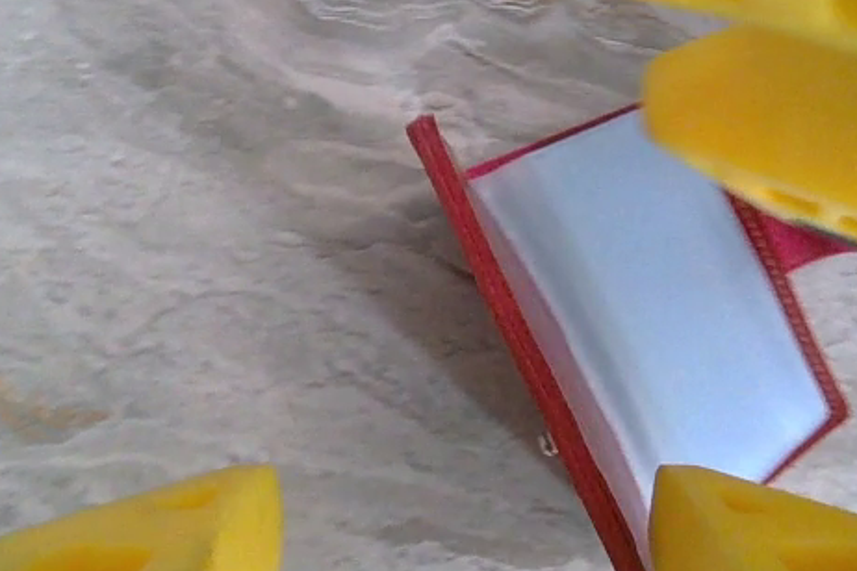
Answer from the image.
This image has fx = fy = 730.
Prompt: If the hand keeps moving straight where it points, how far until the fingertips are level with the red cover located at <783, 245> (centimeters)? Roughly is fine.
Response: 12 centimeters

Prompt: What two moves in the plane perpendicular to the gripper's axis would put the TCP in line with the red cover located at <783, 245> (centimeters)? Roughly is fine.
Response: Right 9 centimeters and down 2 centimeters

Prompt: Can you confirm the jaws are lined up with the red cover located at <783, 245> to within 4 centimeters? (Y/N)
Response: N

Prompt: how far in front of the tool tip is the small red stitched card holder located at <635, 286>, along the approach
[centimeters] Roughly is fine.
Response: 9 centimeters

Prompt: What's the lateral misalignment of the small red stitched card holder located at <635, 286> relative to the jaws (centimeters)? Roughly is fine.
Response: Right 4 centimeters

